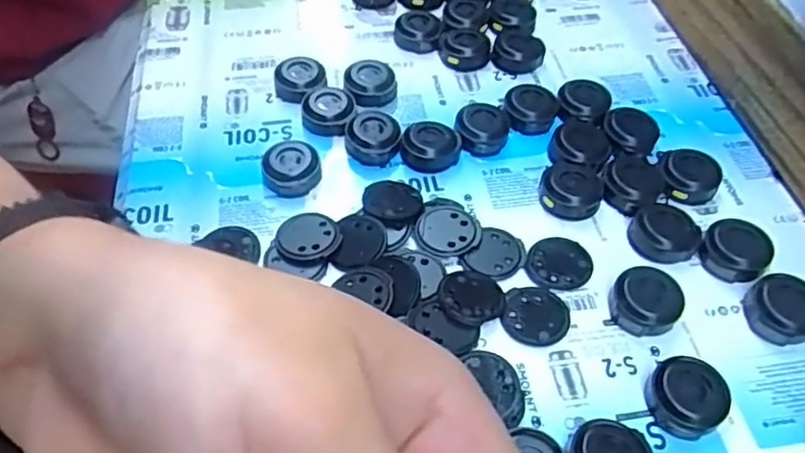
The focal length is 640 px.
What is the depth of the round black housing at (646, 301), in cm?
27.8
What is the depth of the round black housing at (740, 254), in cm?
29.5
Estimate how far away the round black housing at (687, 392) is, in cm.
25.1
